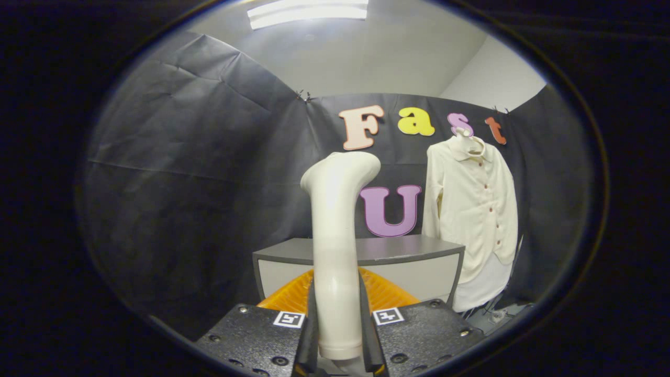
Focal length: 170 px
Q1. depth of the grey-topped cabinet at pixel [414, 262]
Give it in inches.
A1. It's 12.7 inches away.

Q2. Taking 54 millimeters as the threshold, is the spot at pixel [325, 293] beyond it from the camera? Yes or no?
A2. yes

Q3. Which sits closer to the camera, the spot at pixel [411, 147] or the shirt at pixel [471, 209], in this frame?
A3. It looks like the shirt at pixel [471, 209] is nearer.

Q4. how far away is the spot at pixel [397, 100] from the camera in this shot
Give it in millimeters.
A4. Somewhere near 953 millimeters.

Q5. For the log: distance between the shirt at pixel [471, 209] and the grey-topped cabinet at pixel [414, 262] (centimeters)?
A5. Somewhere around 34.3 centimeters.

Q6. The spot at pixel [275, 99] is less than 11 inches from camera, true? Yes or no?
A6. no

